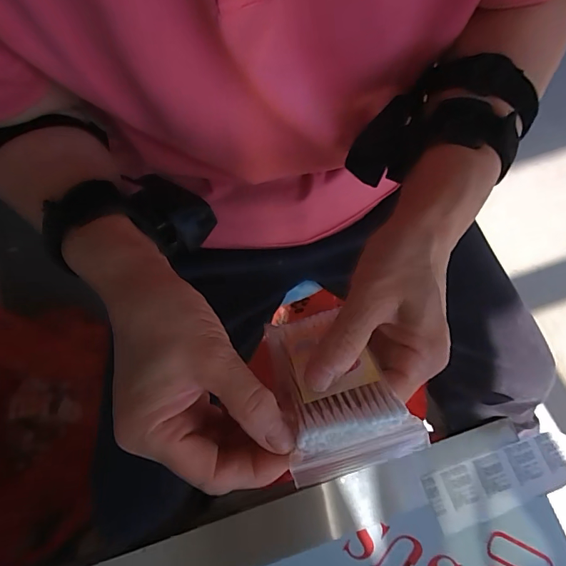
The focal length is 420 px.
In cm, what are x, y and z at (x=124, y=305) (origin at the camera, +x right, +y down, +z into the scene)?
(-7.8, 1.1, 20.4)

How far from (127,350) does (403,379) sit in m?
0.138

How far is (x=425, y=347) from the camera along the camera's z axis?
219 millimetres

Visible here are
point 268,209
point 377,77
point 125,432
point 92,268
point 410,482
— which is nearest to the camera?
point 125,432

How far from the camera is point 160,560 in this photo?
475 mm

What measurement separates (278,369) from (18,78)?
23.1 cm

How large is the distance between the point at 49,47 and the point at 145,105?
60 millimetres

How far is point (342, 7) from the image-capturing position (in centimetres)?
23.0

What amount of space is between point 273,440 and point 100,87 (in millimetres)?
224

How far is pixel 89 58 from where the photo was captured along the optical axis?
22.7 centimetres

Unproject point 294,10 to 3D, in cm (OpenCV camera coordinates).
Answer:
(0.6, -14.4, 22.0)

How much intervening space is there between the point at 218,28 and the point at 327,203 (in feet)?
0.660

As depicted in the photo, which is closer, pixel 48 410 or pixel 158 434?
pixel 158 434

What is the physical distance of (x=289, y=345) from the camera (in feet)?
0.780

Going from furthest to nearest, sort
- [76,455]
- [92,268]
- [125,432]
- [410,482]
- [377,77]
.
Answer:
1. [76,455]
2. [410,482]
3. [377,77]
4. [92,268]
5. [125,432]

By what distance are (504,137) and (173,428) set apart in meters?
0.248

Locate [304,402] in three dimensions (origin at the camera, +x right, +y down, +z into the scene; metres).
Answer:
(0.010, 0.059, 0.213)

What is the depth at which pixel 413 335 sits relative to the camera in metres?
0.223

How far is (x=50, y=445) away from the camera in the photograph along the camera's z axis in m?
0.819

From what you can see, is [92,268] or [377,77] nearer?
[92,268]

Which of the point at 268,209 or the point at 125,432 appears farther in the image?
the point at 268,209

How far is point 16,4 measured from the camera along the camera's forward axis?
0.197 m

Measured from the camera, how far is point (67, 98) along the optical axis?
11.81 inches
